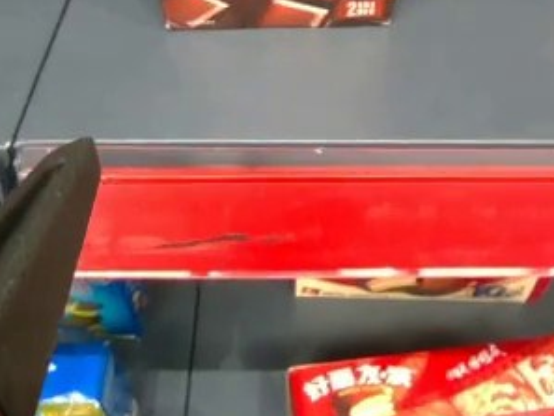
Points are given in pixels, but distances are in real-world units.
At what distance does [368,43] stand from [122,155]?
132 millimetres

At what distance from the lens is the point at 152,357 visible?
61.0 centimetres

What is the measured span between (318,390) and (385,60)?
286 mm

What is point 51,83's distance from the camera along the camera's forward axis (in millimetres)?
289

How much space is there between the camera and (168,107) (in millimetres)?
275

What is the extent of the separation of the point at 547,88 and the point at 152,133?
0.183 metres

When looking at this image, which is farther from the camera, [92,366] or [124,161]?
[92,366]

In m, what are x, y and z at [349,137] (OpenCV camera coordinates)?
(0.031, -0.030, 0.255)

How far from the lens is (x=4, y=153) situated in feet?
0.860

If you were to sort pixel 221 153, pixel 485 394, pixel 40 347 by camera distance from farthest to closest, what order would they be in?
pixel 485 394 > pixel 221 153 > pixel 40 347

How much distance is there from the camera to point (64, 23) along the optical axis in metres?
0.317

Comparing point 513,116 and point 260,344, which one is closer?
point 513,116

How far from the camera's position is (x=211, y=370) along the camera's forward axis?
602 millimetres

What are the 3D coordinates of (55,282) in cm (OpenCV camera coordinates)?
(-3.6, 1.2, 10.0)

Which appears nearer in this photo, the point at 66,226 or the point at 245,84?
the point at 66,226

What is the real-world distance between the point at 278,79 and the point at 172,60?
55mm

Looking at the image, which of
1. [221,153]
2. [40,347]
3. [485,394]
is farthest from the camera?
[485,394]

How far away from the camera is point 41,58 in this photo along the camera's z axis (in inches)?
11.85

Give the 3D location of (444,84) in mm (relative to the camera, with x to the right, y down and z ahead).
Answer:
(79, -58, 281)

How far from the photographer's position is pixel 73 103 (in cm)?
27.9

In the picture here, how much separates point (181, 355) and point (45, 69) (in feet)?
1.250

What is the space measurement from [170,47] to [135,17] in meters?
0.033

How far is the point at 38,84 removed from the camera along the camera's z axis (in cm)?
28.8
